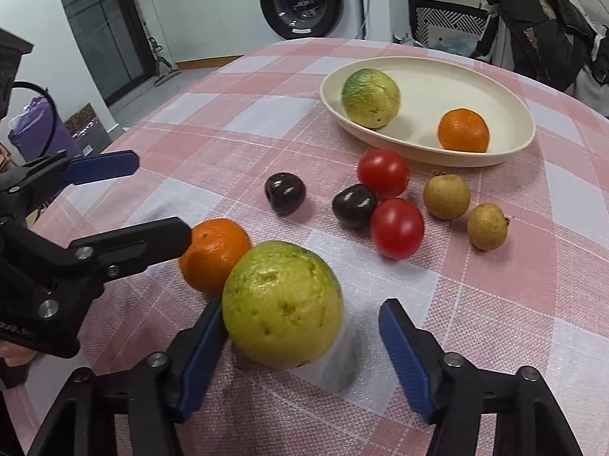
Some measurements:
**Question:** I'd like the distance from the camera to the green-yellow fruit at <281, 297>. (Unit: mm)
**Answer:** 86 millimetres

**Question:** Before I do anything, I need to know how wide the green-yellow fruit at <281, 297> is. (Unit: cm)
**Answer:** 4.3 centimetres

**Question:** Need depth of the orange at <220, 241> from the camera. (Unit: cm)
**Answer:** 12.6 centimetres

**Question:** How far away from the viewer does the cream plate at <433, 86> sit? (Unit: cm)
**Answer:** 24.1 centimetres

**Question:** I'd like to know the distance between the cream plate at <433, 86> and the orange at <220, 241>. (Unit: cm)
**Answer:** 26.2 centimetres

